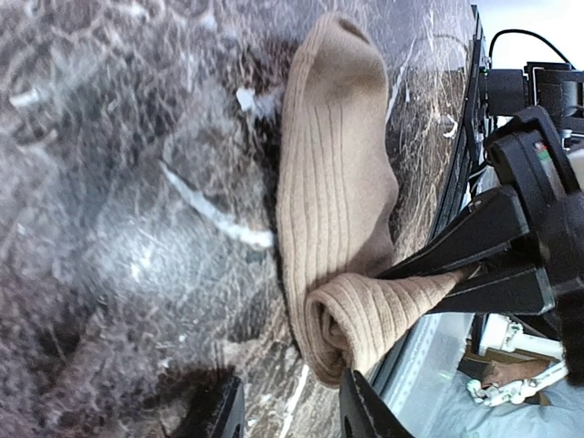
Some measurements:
**Give me the range from the camera to the surface at (144, 128). Report lengths in cm. Answer in a sentence.**
The depth is 6 centimetres.

**How far does the surface at (162, 100) lie from the point of view of this shot (cm)? Tell me briefly.**
Maybe 7 centimetres.

**From the camera's point of view, is the surface at (185, 404) or the surface at (349, 268) farther away? Answer in a sentence.**
The surface at (349, 268) is the more distant one.

**Is the separation between the surface at (203, 163) and the camera under 3 centimetres? (yes/no)**
no

**In this picture, how far from the camera is the surface at (149, 218) (cm)? Tell me briefly.**
Close to 7 centimetres.

**please estimate depth for the surface at (230, 125)
Report lengths in cm. Answer in a sentence.**
Its depth is about 8 centimetres.

**Please determine how far apart the surface at (149, 218) and the surface at (144, 128) are. Report lengths in cm. Answer in a sentence.**
My estimate is 2 centimetres.

